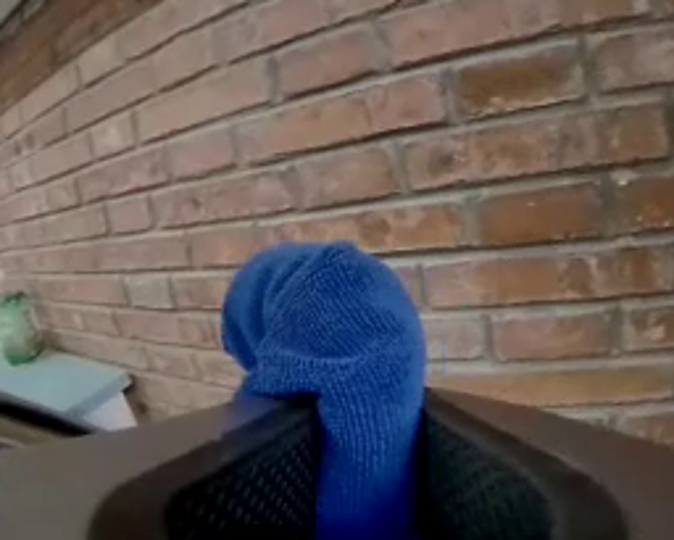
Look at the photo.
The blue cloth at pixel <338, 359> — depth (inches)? 3.9 in.
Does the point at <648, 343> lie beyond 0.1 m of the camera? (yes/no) Yes.
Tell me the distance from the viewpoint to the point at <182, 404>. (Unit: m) Estimated at 0.659 m.
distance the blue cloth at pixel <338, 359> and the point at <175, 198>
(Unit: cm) Close to 47.5 cm.
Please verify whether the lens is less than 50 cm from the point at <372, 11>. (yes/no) Yes.
